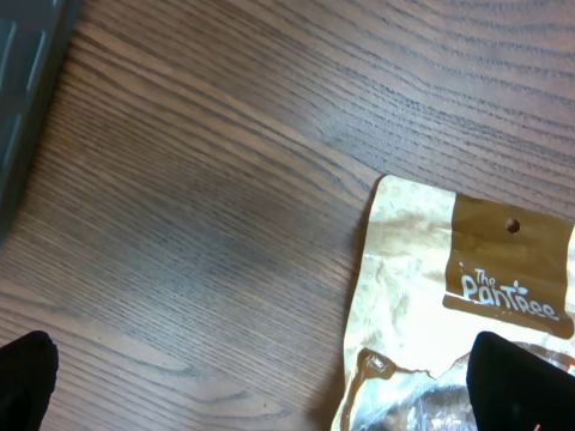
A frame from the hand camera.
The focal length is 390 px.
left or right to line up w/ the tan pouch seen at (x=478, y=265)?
right
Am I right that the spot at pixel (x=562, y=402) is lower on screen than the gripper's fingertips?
yes
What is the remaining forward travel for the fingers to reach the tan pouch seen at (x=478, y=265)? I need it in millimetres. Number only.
103
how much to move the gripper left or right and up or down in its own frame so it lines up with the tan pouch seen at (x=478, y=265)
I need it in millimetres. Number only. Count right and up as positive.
[119, -41]
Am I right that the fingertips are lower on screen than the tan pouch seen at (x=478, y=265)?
yes
